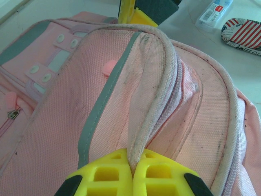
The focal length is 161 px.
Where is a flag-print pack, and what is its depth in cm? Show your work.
Pixel: (242, 33)
Endpoints: (239, 49), (245, 19)
Span in pixels = √((245 - 239)² + (49 - 19)²) = 31 px
True span ≈ 6.2 cm
Distance = focal length × true span / span in pixels = 161 × 6.2 / 31 = 32.2 cm
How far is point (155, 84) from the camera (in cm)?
9.6
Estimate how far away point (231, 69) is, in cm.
32.4
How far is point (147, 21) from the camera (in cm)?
19.0
